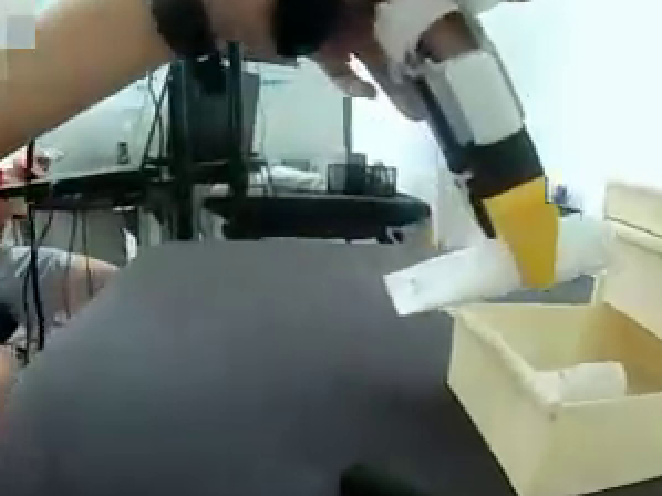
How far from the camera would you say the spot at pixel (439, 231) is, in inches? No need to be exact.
53 in
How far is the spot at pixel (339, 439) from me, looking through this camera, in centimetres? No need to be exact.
23 cm
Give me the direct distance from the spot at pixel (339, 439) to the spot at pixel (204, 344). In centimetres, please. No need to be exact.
15 cm
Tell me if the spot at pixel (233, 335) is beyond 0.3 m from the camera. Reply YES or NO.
YES
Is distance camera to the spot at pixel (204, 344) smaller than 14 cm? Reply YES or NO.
NO
